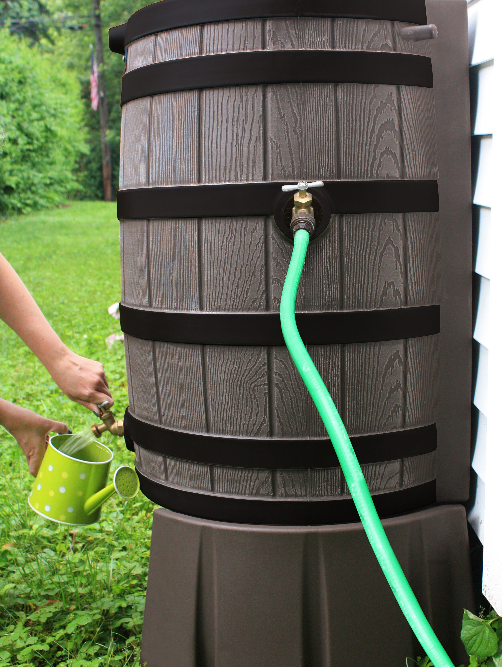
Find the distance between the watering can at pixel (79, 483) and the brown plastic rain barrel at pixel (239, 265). Looks like 0.57 m.
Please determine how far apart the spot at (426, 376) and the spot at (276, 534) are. It's about 0.38 m.
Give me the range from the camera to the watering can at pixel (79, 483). Approximately 1.79 m.
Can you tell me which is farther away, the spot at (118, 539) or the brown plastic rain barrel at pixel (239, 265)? It's the spot at (118, 539).
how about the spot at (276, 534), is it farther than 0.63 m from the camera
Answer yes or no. Yes.
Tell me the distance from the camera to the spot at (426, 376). It's 1.63 m away.
